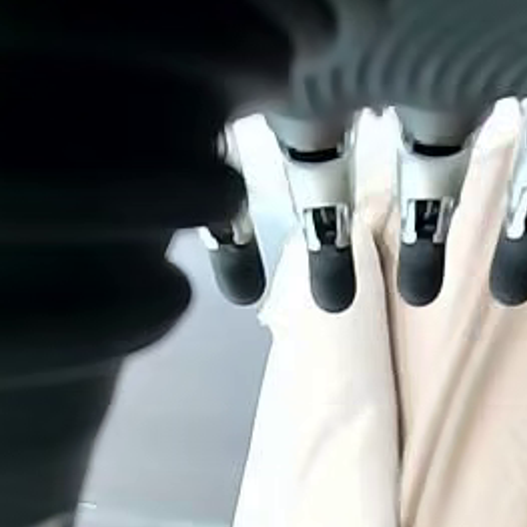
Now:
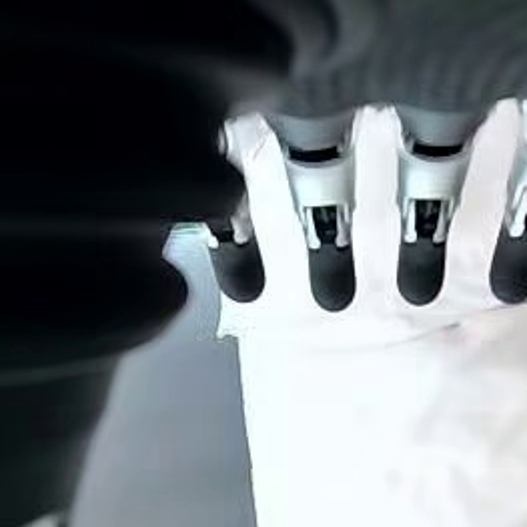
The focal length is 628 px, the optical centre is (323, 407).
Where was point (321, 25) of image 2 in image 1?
on the gripper
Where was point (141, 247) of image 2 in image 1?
on the gripper
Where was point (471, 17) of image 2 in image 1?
on the gripper
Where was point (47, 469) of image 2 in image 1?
on the gripper
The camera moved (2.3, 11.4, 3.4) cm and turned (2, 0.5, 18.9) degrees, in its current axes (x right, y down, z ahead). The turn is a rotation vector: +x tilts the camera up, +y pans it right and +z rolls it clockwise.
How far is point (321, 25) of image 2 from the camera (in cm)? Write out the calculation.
Match in image 1: it moves with the camera, so can't triangulate
Depth by eye ≈ 6.4 cm
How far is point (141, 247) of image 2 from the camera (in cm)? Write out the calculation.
Match in image 1: it moves with the camera, so can't triangulate
Depth by eye ≈ 6.4 cm
